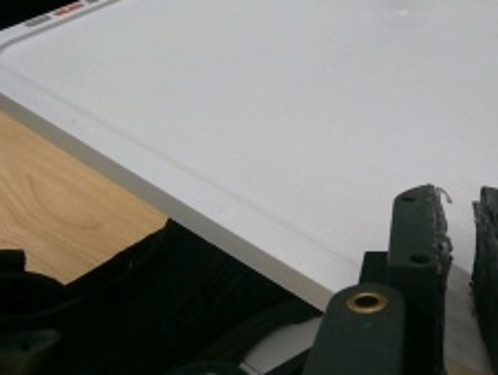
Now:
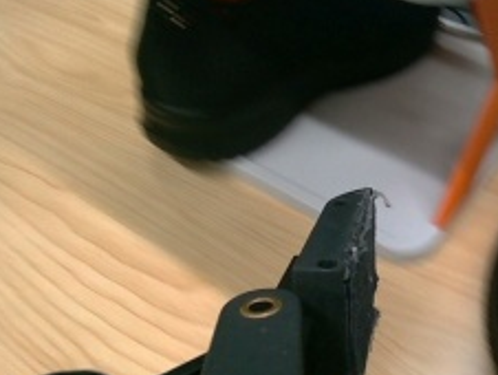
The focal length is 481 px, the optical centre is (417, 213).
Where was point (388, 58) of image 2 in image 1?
hidden
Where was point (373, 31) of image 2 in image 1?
hidden
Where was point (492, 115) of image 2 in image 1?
out of view
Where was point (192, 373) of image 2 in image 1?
on the gripper
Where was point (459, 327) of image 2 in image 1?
out of view
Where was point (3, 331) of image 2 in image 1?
out of view
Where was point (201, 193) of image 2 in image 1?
out of view
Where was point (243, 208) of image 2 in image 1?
out of view
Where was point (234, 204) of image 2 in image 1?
out of view
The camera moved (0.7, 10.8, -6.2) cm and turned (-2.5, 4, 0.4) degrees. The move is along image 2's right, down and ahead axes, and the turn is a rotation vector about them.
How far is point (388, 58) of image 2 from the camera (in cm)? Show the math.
In image 1: hidden, so can't triangulate
Depth ≈ 38.5 cm
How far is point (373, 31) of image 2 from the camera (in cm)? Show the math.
In image 1: hidden, so can't triangulate
Depth ≈ 36.2 cm
